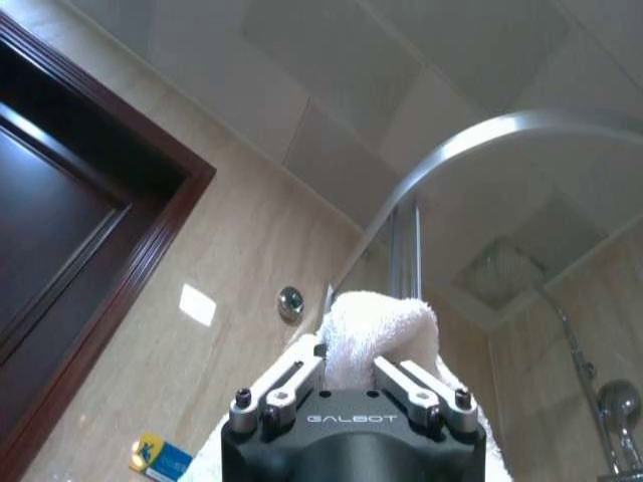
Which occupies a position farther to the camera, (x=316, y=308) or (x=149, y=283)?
(x=316, y=308)

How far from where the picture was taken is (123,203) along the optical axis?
114.0 cm

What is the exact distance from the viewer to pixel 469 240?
1.431 meters

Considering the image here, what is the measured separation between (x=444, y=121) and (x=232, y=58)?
0.825 m

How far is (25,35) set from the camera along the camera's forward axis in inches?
43.35

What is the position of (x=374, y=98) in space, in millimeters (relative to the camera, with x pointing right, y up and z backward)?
(187, 415, -1229)

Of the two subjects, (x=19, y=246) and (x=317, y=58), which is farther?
(x=317, y=58)

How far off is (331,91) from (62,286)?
0.986 metres

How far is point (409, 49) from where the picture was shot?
112.1 cm

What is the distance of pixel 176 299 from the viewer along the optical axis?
958mm

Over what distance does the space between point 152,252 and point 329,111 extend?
29.19 inches

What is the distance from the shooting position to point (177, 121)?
1.294 metres

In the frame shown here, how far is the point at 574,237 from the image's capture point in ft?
4.322

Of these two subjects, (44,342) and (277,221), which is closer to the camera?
(44,342)

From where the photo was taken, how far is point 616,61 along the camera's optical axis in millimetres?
1014

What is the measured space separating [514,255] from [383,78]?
805mm

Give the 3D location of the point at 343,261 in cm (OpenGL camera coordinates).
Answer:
(7.9, -4.8, -139.4)
